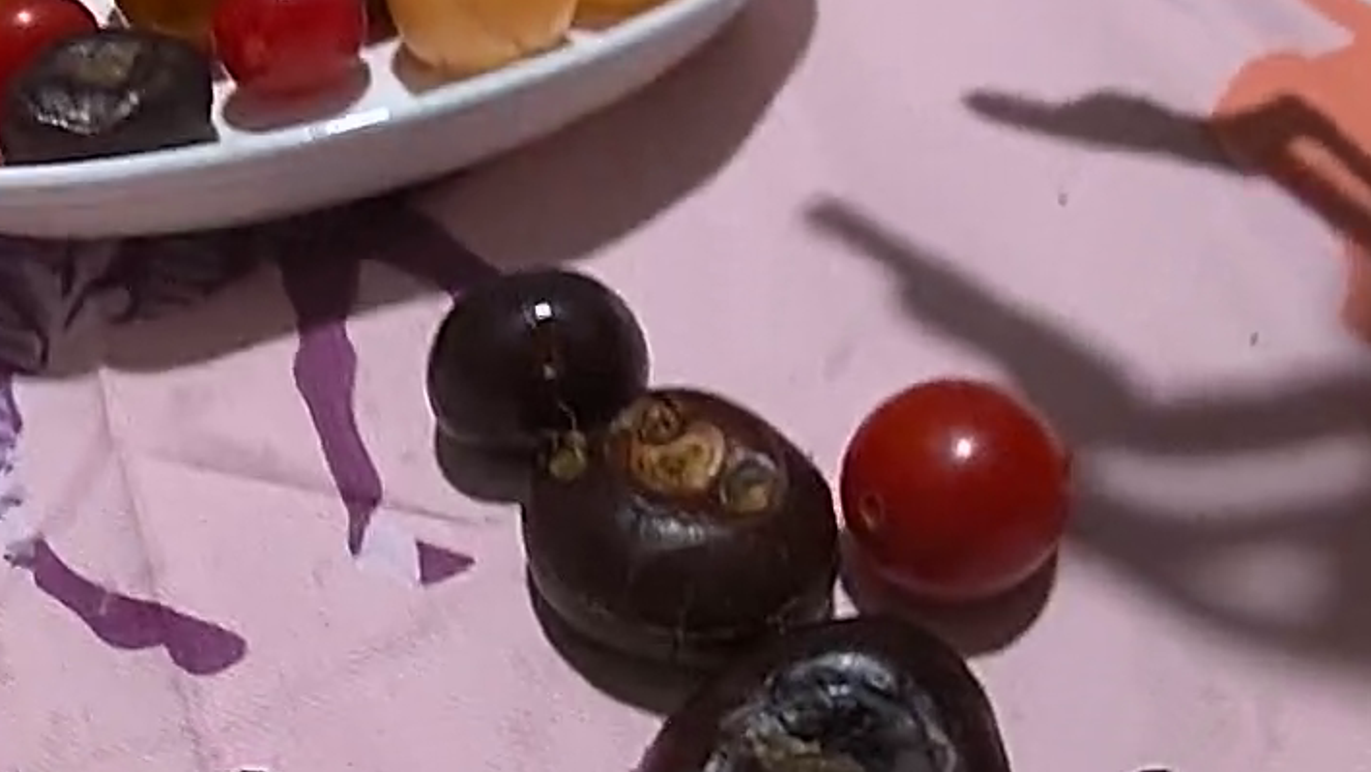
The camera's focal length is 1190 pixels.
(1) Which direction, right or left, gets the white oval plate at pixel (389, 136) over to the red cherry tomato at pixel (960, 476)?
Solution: right
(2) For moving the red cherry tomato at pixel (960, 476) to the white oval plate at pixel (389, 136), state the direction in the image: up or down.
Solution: up
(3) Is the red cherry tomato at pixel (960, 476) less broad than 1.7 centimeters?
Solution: no
